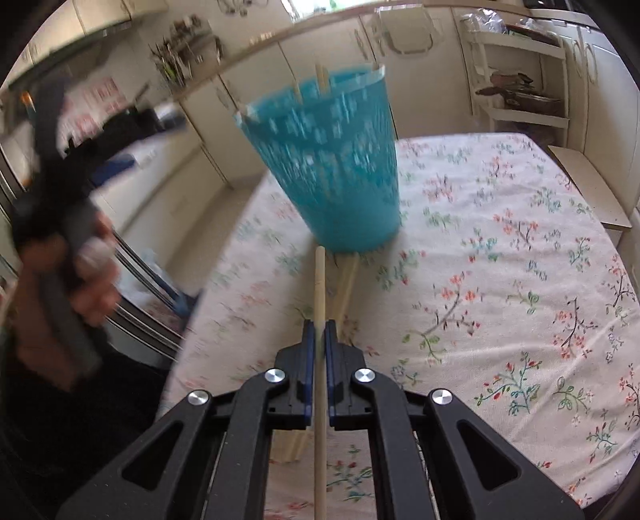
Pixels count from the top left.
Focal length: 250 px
**The single pale wooden chopstick at (320, 288) and the white floral tablecloth at (499, 280): distance (cm)? No need to be exact. Reply in plain English.**
The real-world distance between the single pale wooden chopstick at (320, 288) and the white floral tablecloth at (499, 280) is approximately 15 cm.

**Work out how far the white floral tablecloth at (499, 280) is from the camera's viewpoint. Give it in cm. No need to be exact. Reply in plain English.**
The camera depth at the white floral tablecloth at (499, 280) is 17 cm.

**Distance of the spot at pixel (210, 208) relative to the spot at pixel (385, 339) (cm)? No need to be exact. Reply in plain English.**
The segment joining the spot at pixel (385, 339) and the spot at pixel (210, 208) has a length of 150 cm.

**I'd like the distance from the camera to the spot at pixel (210, 208). Give it in cm. No need to be exact. Reply in plain English.**
From where the picture was taken, the spot at pixel (210, 208) is about 141 cm away.

**How far is the single pale wooden chopstick at (320, 288) from where the picture was taken (cm)? No need to be exact. Reply in plain English.**
The image puts the single pale wooden chopstick at (320, 288) at a depth of 15 cm.

**At what distance from the camera does the spot at pixel (399, 283) appear (cm)? No need to be exact. Reply in plain English.**
The spot at pixel (399, 283) is at a depth of 21 cm.

